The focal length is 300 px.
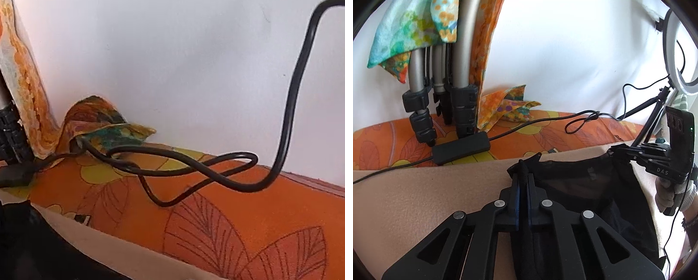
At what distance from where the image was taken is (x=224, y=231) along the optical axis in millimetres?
169

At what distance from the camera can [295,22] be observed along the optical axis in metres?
0.144

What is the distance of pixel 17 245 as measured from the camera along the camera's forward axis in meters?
0.196

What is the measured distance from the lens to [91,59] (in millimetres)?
242

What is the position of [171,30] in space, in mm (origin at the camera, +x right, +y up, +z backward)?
(-2, 75, -189)

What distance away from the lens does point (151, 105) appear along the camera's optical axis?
0.791 ft

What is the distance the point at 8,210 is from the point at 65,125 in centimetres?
9.5

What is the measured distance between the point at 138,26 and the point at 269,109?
107 millimetres

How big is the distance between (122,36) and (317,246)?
0.194 meters

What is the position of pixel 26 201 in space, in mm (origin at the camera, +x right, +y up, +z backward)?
(-134, -48, -241)

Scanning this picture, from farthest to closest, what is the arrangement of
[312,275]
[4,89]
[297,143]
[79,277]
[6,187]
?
[6,187] → [4,89] → [297,143] → [79,277] → [312,275]

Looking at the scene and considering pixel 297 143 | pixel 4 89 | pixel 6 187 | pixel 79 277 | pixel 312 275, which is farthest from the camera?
pixel 6 187

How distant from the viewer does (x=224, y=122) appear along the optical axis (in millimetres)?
211

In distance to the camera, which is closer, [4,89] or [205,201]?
[205,201]

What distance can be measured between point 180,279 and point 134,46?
0.164 metres

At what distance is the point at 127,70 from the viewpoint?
9.08 inches

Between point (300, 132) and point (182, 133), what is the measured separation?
9.5cm

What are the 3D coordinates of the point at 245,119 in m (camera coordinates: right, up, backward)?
(0.050, 0.015, -0.200)

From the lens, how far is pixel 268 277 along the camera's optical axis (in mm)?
137

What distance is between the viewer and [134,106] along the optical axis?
252 millimetres

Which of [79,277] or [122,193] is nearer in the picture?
[79,277]

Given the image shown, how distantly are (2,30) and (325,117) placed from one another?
26.8cm
